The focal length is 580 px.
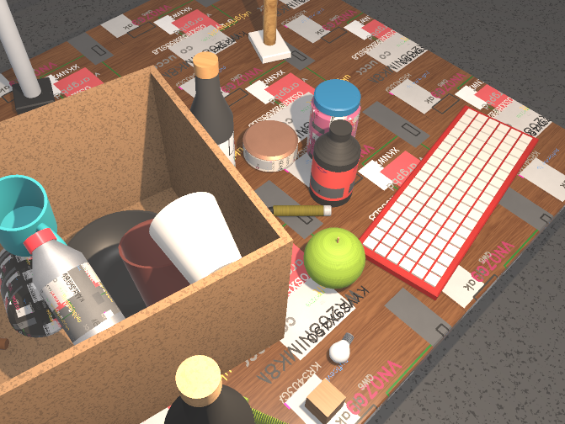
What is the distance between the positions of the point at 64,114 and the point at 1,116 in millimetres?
353

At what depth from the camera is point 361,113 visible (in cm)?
97.4

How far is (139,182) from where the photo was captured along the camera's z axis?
0.81 meters

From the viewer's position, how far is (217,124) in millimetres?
739

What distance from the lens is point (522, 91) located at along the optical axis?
1.99 m

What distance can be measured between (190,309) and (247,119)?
0.49m

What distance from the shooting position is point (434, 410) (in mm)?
1320

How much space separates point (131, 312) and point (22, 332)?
0.477 ft

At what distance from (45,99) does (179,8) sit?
34.1cm

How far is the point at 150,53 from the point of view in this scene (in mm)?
1049

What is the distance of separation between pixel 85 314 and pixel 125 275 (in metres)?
0.20

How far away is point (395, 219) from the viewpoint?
822 millimetres

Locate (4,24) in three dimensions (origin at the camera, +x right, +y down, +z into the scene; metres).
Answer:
(-0.404, -0.273, 0.836)

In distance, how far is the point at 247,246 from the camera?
25.91 inches

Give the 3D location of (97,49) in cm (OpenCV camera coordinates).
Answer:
(-33.8, -29.7, 105.1)

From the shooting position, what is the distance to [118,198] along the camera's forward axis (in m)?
0.81

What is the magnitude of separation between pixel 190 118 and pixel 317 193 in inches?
10.31

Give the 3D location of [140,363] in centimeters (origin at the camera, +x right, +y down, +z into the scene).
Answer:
(-13.6, 14.4, 54.8)
